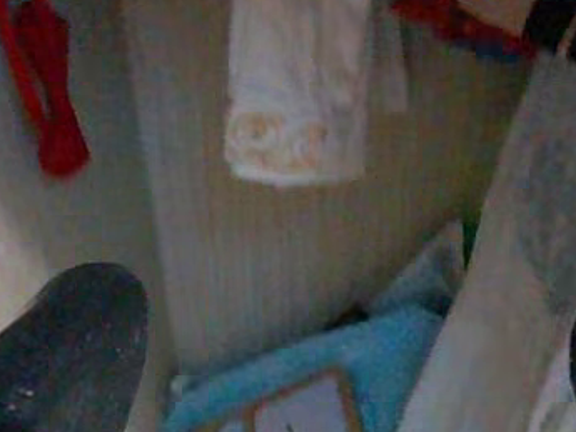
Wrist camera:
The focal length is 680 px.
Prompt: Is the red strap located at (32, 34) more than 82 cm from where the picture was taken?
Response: nope

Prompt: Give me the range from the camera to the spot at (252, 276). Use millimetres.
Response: 639 mm from the camera.

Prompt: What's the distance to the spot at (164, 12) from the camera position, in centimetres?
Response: Approximately 52.9 cm.

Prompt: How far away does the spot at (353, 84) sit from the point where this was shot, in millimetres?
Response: I'd say 373 mm.

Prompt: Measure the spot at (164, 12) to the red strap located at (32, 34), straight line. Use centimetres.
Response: Approximately 18.4 cm.

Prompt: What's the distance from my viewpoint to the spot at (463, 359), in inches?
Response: 19.1 in from the camera.

